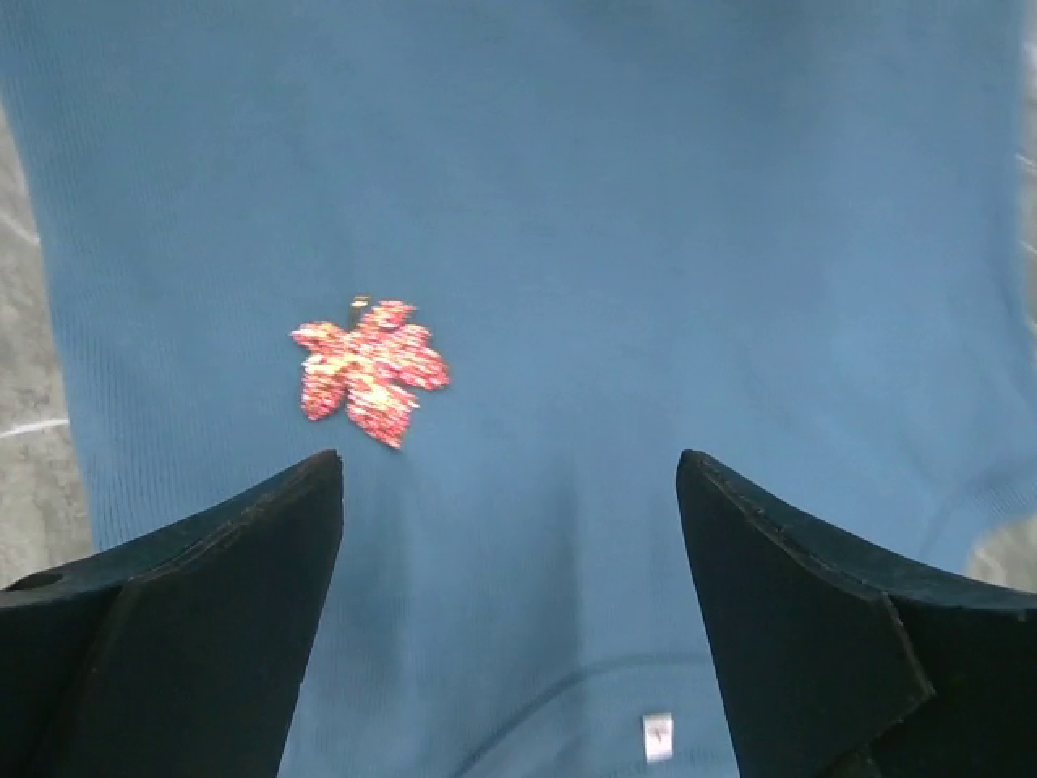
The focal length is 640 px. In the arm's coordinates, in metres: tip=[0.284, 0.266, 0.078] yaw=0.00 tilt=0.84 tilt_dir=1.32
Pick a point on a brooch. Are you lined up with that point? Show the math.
Brooch: at (358, 365)
Going straight down, the gripper lands at: (469, 431)
Offset right in the picture ≈ -0.033 m
Offset up in the picture ≈ 0.022 m
Picture right, in the arm's axes = (cos(yaw), sin(yaw)) = (cos(0.00), sin(0.00)) = (1.000, 0.000)
Picture up, in the arm's axes = (-sin(yaw), cos(yaw)) = (0.000, 1.000)
Move = offset right × picture right + offset up × picture up = -0.033 × (1.000, 0.000) + 0.022 × (0.000, 1.000) = (-0.033, 0.022) m
Goal = tip + move = (0.284, 0.266) + (-0.033, 0.022) = (0.251, 0.288) m
Distance to move = √((-0.033)² + 0.022²) = 0.040 m
Lined up (within 0.02 m)? 0.040 ≥ 0.02, so no
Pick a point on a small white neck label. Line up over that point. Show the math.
Small white neck label: at (657, 728)
Going straight down, the gripper lands at: (469, 431)
Offset right in the picture ≈ 0.070 m
Offset up in the picture ≈ -0.113 m
Picture right, in the arm's axes = (cos(yaw), sin(yaw)) = (cos(0.00), sin(0.00)) = (1.000, 0.000)
Picture up, in the arm's axes = (-sin(yaw), cos(yaw)) = (0.000, 1.000)
Move = offset right × picture right + offset up × picture up = 0.070 × (1.000, 0.000) + (-0.113) × (0.000, 1.000) = (0.070, -0.113) m
Goal = tip + move = (0.284, 0.266) + (0.070, -0.113) = (0.354, 0.153) m
Distance to move = √(0.070² + (-0.113)²) = 0.133 m
Lined up already (within 0.02 m)? 0.133 ≥ 0.02, so no
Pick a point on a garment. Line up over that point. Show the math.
Garment: at (715, 226)
Going straight down, the gripper lands at: (469, 431)
Offset right in the picture ≈ 0.086 m
Offset up in the picture ≈ 0.069 m
Picture right, in the arm's axes = (cos(yaw), sin(yaw)) = (cos(0.00), sin(0.00)) = (1.000, 0.000)
Picture up, in the arm's axes = (-sin(yaw), cos(yaw)) = (0.000, 1.000)
Move = offset right × picture right + offset up × picture up = 0.086 × (1.000, 0.000) + 0.069 × (0.000, 1.000) = (0.086, 0.069) m
Goal = tip + move = (0.284, 0.266) + (0.086, 0.069) = (0.370, 0.335) m
Distance to move = √(0.086² + 0.069²) = 0.110 m
Lined up already (within 0.02 m)? 0.110 ≥ 0.02, so no
